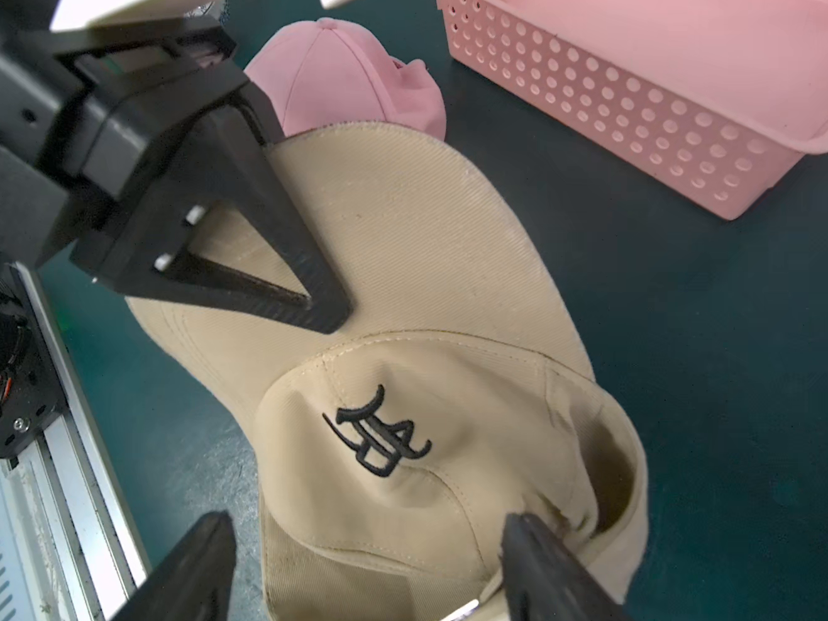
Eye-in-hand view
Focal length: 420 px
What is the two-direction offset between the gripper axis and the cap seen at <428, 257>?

The sideways and vertical offset from the gripper's axis to the cap seen at <428, 257> is 2.4 centimetres to the right and 3.3 centimetres up.

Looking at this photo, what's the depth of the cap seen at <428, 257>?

The range from the camera to the cap seen at <428, 257> is 15.0 centimetres.

